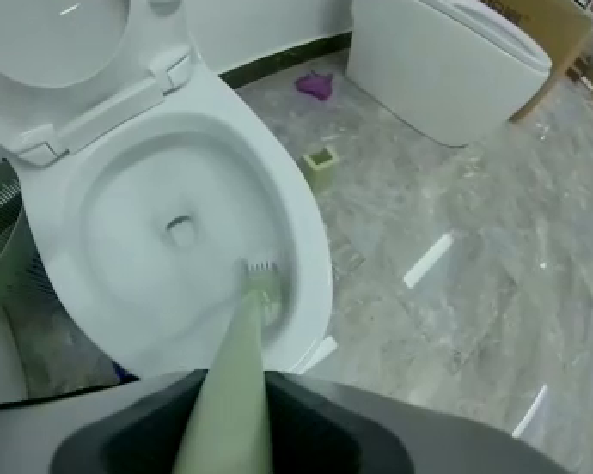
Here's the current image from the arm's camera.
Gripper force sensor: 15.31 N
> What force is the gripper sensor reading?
15.31 N
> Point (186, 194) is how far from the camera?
about 50.4 cm
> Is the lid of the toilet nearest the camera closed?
No, it's open.
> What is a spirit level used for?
It is used to check whether a surface is perfectly horizontal or vertical.
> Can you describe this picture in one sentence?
A gripper holds a pale green brush inside an open white toilet bowl, with another white toilet-like fixture standing on the shiny grey floor nearby.
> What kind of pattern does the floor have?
Grey marble-like pattern
